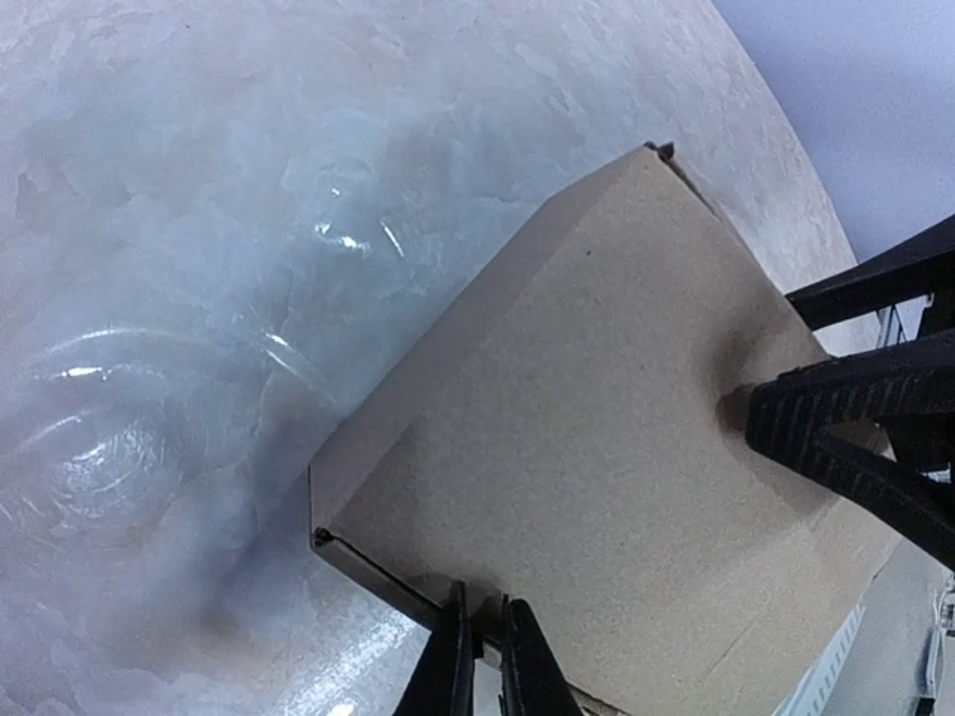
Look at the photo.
Robot: what's my move to the plain brown cardboard box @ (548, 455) in my own frame, on all axes?
Answer:
0.5 inches to the right; 1.1 inches up; 0.7 inches forward.
